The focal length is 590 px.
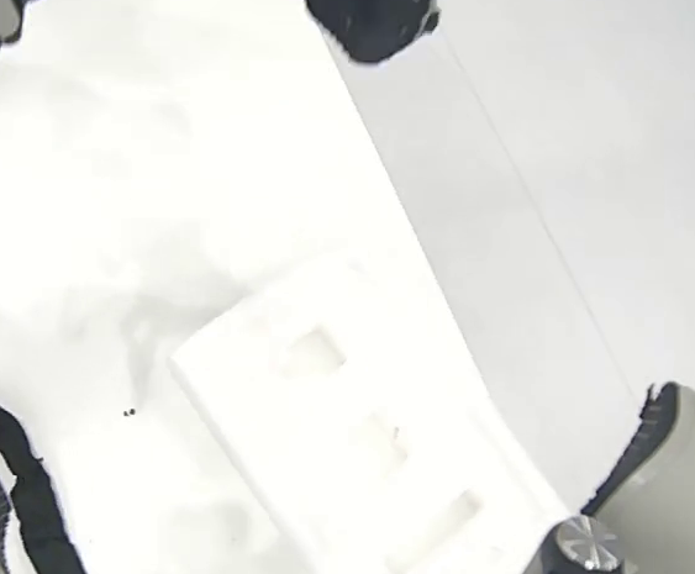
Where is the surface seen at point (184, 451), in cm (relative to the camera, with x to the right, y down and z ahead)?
(-13.5, 13.3, 46.4)

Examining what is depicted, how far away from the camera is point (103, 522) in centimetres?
42.7

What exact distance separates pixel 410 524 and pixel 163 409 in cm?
22.3

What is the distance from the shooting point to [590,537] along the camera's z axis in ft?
0.268

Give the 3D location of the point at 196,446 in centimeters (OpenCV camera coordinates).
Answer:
(-12.5, 13.0, 46.8)

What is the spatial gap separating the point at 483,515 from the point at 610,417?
0.888 metres

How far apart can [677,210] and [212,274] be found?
4.452 ft

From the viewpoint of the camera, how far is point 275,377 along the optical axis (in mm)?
470

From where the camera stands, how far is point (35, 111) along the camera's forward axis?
54.3cm

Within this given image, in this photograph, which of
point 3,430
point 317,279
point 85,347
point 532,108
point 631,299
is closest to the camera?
point 3,430

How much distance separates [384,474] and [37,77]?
0.485 metres

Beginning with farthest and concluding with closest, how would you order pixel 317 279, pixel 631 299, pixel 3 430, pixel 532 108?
1. pixel 532 108
2. pixel 631 299
3. pixel 317 279
4. pixel 3 430

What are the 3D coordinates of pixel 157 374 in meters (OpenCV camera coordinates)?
(-0.161, 0.072, 0.483)

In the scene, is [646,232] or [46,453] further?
[646,232]

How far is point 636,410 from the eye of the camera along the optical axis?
127.1 centimetres

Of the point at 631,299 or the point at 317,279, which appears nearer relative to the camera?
the point at 317,279

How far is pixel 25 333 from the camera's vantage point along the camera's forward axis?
0.467 meters

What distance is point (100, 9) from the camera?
1.977 feet

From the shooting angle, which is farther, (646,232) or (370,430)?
(646,232)

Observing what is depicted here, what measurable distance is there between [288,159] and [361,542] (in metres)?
0.361

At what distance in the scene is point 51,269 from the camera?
493 mm

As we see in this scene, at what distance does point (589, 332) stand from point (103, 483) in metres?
1.130

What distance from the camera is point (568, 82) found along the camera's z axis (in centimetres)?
158.1
